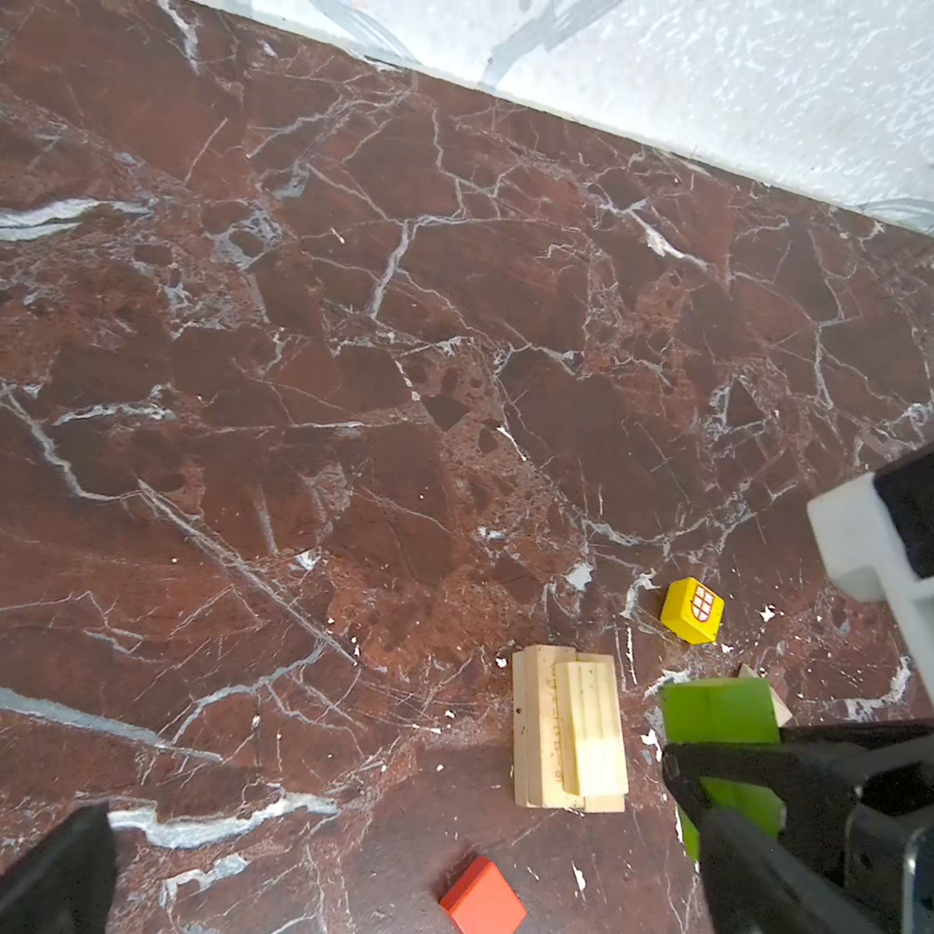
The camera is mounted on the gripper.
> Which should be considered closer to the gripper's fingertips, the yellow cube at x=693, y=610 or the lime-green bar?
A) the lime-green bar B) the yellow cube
A
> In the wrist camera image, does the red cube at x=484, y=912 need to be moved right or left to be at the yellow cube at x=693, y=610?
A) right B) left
A
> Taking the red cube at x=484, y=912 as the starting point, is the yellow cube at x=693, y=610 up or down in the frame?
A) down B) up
B
